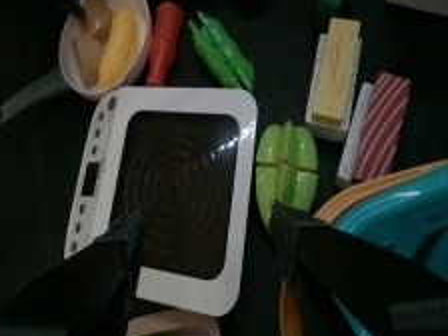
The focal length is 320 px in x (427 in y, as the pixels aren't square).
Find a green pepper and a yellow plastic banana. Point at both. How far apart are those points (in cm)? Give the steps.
Green pepper: at (245, 69), depth ≈ 31.3 cm
Yellow plastic banana: at (123, 29), depth ≈ 37.5 cm
Offset in the image plane ≈ 14.6 cm
Depth offset = 37.5 − 31.3 = 6.2 cm
Straight-line distance = √(offset in the image plane² + depth offset²) = √(14.6² + 6.2²) = 15.9 cm
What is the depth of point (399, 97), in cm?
25.7
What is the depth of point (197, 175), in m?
0.29
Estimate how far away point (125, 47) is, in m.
0.37
